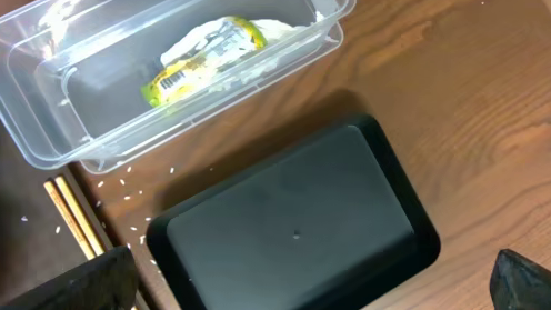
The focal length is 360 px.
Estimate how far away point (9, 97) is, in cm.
30.0
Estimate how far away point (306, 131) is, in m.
0.422
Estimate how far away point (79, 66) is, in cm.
39.3
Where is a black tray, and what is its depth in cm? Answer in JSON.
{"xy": [296, 240], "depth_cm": 40.8}
